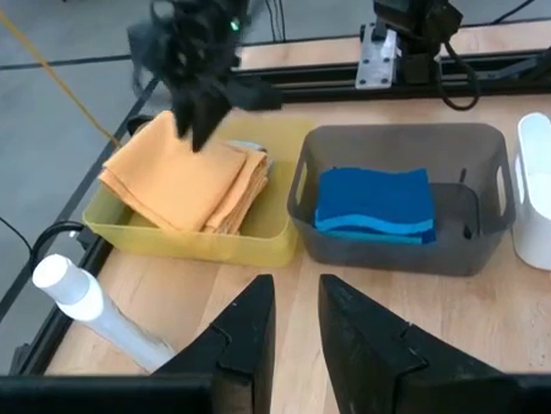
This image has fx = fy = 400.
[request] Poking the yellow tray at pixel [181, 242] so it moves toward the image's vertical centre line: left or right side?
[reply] left
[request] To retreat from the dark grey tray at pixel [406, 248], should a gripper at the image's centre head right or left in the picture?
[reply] left
